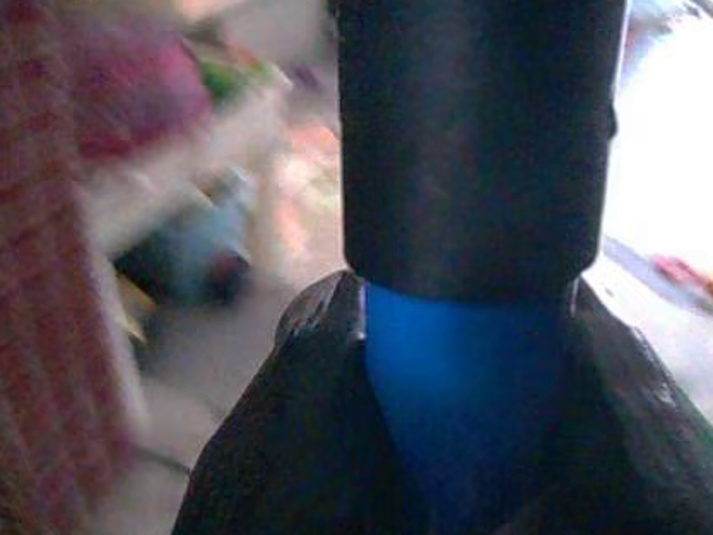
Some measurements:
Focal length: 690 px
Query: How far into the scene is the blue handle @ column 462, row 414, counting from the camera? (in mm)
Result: Approximately 62mm.
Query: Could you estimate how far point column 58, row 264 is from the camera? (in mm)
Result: Approximately 723mm.
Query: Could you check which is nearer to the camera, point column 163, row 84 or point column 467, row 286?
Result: Point column 467, row 286.
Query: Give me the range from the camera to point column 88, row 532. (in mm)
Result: Approximately 905mm.
